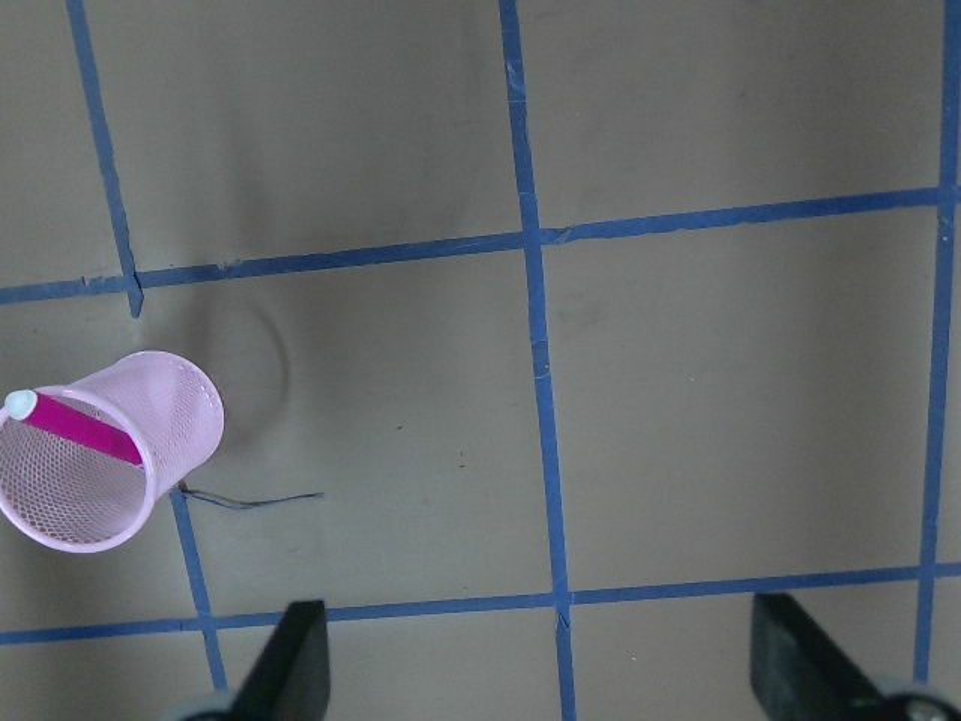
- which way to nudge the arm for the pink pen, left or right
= left
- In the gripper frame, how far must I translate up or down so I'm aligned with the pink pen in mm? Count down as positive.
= -18
